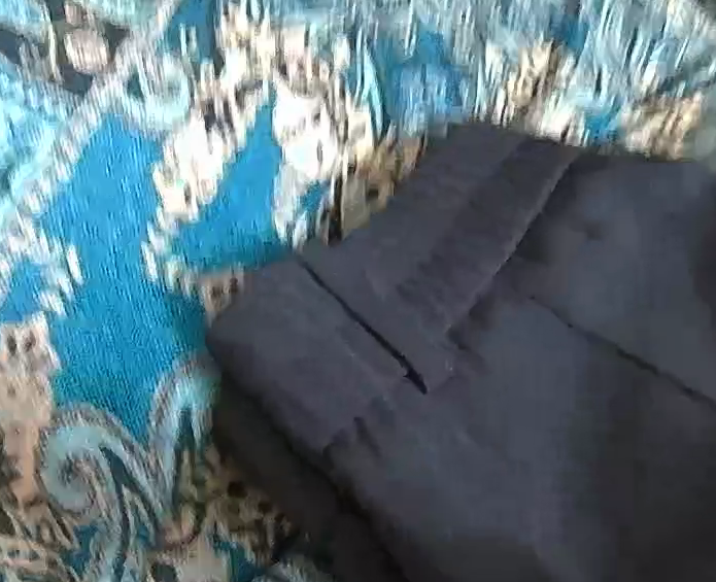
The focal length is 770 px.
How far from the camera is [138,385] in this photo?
196 mm

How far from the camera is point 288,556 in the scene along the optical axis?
193 millimetres

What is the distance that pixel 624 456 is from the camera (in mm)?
183

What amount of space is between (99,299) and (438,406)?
0.309 ft

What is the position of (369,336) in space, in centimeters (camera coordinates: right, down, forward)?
(0.3, 1.2, 20.2)

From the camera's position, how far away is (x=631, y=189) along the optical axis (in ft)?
0.76

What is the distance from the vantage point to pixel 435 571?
0.17 metres

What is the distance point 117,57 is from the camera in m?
0.22

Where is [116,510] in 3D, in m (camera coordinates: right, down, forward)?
(-0.063, 0.052, 0.183)

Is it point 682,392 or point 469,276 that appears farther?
point 469,276

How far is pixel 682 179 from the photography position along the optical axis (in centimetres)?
23.2

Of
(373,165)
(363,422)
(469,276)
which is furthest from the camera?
(373,165)

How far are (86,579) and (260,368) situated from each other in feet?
0.23

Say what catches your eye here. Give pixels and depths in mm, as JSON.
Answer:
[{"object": "waistband", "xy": [421, 261], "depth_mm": 226}]

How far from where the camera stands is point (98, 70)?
215 mm

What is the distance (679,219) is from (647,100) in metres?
0.20

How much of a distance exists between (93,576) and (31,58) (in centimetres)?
14.5

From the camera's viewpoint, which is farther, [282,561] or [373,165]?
[373,165]
